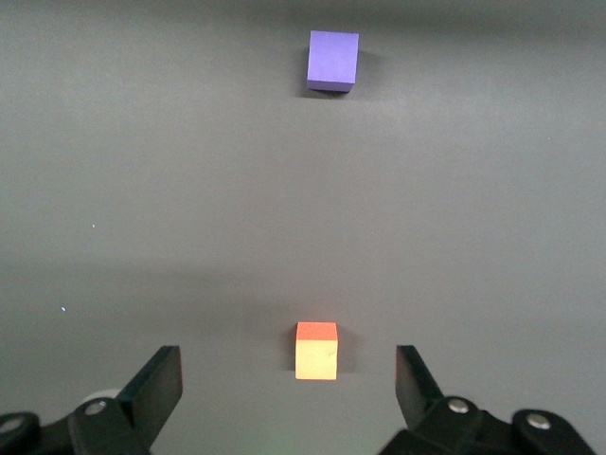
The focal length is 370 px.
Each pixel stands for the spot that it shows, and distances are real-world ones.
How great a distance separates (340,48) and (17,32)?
46.3cm

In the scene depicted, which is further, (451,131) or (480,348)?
(480,348)

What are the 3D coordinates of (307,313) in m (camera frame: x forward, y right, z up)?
(0.580, 0.003, -0.133)

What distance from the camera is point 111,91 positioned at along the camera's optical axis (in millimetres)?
531

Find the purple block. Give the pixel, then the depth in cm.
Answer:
(332, 60), 46.4 cm

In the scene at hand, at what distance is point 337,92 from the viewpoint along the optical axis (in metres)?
0.525

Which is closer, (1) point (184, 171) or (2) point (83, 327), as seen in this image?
(1) point (184, 171)

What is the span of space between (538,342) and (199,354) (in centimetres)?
54.6

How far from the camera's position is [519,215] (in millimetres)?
547

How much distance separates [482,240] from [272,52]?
1.365 feet

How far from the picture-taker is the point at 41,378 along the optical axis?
0.609 m

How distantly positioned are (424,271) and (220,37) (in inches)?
18.00

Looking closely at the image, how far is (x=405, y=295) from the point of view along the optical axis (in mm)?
572

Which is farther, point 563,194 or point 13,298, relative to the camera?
point 13,298

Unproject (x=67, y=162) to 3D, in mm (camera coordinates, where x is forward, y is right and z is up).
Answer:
(550, -360, 100)

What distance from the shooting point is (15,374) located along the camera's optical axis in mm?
609

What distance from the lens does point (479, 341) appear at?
58.1cm

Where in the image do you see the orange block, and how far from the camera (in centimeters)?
[316, 351], 53.0 centimeters

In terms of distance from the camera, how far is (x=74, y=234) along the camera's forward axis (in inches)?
22.35
